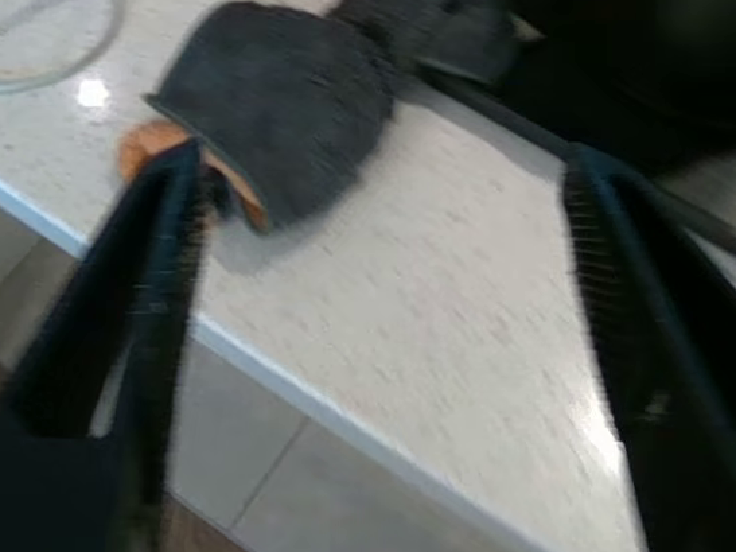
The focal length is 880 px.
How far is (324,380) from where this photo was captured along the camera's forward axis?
14.63 inches

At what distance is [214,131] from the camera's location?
35.9 centimetres

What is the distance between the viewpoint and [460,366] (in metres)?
0.37

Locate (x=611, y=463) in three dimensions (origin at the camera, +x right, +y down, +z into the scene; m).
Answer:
(0.096, 0.074, 0.356)

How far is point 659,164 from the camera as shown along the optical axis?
401 millimetres

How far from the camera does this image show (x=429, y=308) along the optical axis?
15.07 inches

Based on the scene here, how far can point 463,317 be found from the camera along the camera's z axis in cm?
38.2

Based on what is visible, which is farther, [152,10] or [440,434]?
[152,10]

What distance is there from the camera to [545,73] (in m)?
0.42

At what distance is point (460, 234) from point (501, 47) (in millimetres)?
92

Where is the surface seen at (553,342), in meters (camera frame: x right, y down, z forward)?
(0.078, 0.028, 0.376)

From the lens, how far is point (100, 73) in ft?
1.41

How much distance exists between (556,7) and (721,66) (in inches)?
3.40

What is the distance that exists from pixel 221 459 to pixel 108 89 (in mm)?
815

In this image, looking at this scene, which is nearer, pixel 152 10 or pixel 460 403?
pixel 460 403

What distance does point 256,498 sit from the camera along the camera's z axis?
1.15 metres

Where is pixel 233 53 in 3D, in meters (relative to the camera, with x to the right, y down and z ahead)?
(-0.058, -0.096, 0.367)

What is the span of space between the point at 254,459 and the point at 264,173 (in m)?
0.86

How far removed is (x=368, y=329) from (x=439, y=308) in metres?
0.03

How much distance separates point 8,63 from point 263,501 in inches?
32.14
